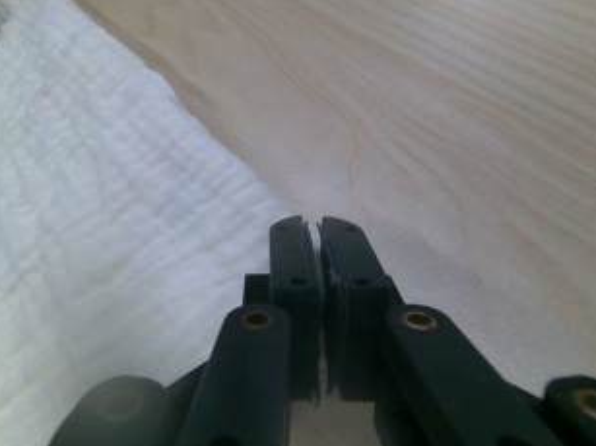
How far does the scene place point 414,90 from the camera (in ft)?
0.465

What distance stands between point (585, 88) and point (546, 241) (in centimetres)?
5.3

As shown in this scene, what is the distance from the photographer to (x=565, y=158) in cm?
11.9

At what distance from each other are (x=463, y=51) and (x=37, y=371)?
6.23 inches

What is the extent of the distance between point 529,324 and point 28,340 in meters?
0.124

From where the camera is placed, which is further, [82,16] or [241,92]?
[82,16]

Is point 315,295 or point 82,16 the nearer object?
point 315,295

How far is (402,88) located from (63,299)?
123 millimetres

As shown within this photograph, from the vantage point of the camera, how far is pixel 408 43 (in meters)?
0.152

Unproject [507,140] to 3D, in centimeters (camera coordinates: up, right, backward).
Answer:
(2.4, 6.0, -12.5)

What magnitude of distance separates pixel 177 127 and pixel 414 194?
0.264 ft

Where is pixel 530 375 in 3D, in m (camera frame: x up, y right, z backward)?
(-0.034, 0.052, -0.096)

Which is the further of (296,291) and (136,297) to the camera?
(136,297)

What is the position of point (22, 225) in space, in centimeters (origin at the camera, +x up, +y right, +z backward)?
(-0.1, -9.4, -13.8)

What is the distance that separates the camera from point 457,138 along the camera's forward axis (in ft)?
0.424

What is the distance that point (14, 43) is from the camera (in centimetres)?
20.9

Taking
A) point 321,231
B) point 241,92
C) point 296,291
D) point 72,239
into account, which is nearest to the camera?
point 296,291

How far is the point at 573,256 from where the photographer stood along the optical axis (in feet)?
0.348

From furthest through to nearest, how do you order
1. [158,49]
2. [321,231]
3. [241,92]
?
[158,49]
[241,92]
[321,231]

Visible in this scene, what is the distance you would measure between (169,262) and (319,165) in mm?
56

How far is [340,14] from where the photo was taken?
0.168 m

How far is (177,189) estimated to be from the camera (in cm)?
12.3

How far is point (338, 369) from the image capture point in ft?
0.254
